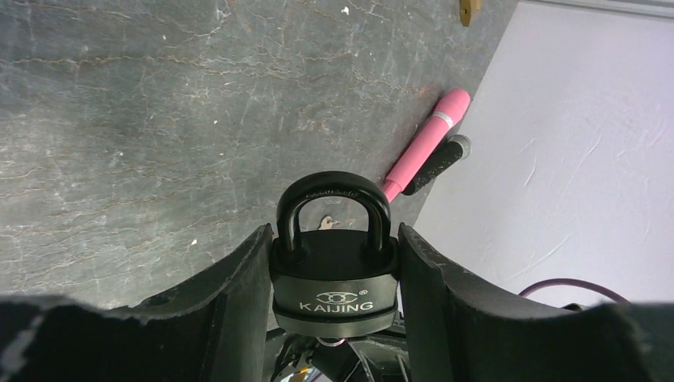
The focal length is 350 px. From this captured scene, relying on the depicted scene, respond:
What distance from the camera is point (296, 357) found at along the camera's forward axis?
496 mm

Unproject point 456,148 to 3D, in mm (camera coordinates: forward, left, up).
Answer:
(648, -214, 83)

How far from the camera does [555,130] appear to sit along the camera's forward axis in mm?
695

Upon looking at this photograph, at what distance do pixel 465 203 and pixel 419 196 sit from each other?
13.3cm

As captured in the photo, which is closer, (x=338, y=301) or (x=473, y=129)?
(x=338, y=301)

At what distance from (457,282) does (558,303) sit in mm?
723

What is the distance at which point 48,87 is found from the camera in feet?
0.52

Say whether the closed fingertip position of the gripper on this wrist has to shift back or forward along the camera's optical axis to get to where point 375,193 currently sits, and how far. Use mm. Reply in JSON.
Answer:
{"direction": "back", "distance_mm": 21}

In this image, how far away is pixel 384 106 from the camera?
1.401 ft

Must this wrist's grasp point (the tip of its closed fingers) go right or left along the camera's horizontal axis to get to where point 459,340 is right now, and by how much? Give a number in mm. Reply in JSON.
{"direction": "right", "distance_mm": 26}

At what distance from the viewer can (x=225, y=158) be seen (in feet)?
0.85

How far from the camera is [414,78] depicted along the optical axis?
18.26 inches

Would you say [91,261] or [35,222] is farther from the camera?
[91,261]

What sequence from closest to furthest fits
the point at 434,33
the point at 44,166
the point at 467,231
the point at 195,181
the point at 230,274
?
the point at 230,274, the point at 44,166, the point at 195,181, the point at 434,33, the point at 467,231

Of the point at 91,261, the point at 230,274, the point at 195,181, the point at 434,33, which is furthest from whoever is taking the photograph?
the point at 434,33

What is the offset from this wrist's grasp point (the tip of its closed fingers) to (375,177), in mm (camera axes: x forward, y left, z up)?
(342, -49, 40)

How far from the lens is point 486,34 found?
0.63 meters

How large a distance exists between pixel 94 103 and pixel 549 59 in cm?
80.8

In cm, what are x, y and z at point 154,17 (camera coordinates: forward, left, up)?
(18.2, 10.0, 9.4)

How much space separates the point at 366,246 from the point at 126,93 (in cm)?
15.4

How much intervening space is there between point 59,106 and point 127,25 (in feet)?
0.17

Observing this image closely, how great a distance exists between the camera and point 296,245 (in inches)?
5.57

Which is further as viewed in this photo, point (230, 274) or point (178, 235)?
point (178, 235)

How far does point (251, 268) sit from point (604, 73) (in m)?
0.82

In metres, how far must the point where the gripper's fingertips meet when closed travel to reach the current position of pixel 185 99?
0.14

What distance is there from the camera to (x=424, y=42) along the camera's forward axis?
1.453ft

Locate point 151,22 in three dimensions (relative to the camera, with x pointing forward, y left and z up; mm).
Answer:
(182, 102, 91)
